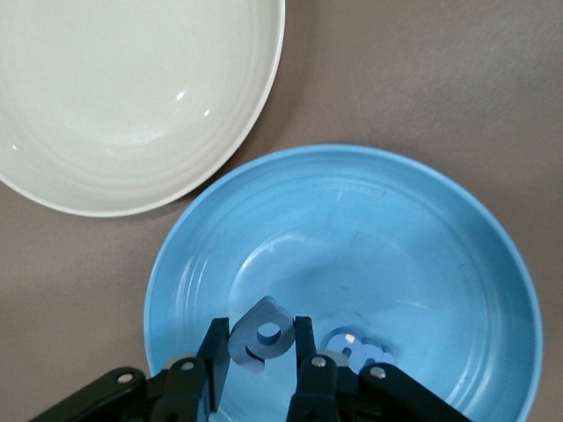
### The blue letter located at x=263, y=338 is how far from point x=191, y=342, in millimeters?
74

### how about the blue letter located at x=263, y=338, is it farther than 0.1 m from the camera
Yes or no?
yes

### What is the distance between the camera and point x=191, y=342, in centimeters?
20.0

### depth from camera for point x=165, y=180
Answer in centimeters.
18.9

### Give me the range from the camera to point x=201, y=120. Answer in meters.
0.193

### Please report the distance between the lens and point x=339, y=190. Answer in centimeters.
18.3

